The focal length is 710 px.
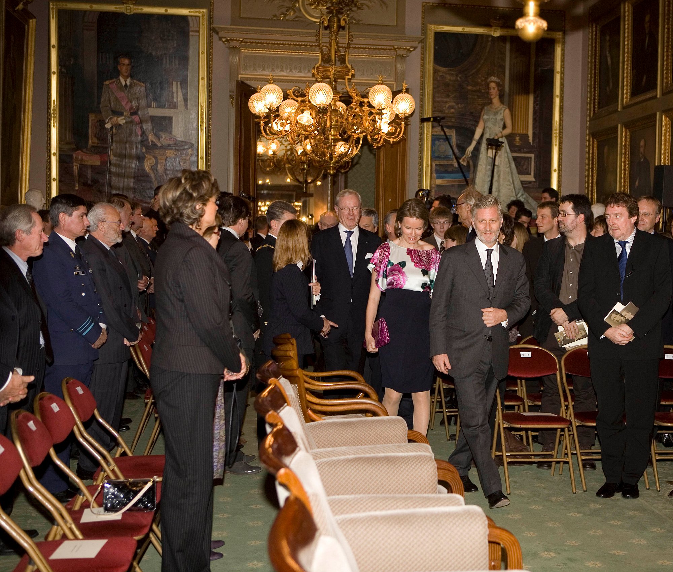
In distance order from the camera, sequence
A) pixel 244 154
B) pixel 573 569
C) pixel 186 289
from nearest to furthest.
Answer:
pixel 186 289, pixel 573 569, pixel 244 154

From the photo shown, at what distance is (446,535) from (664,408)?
5018 mm

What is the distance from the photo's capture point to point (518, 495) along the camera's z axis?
4.59 metres

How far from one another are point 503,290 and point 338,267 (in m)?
1.75

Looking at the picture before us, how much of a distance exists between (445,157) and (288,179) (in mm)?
5689

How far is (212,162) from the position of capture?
1156 cm

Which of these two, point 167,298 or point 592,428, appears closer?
point 167,298

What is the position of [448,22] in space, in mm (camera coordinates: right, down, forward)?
(1850, -4356, 11734)

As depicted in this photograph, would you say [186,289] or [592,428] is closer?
[186,289]

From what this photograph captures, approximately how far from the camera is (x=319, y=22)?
8586 mm

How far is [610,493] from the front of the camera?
457cm

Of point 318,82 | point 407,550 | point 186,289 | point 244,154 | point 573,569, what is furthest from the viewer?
point 244,154

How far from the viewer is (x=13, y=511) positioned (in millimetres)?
4168

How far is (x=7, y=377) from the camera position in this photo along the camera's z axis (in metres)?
3.44

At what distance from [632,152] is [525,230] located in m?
4.92

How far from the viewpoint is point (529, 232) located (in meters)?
7.38

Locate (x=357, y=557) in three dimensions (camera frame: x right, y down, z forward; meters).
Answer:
(0.07, 0.84, 2.20)

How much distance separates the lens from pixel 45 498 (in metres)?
2.66

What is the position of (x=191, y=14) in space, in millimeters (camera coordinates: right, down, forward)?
(-2302, -4316, 11281)

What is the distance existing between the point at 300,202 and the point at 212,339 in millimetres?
13903

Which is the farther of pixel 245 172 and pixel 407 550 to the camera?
pixel 245 172

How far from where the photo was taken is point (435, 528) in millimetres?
2232

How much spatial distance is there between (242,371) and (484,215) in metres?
1.90
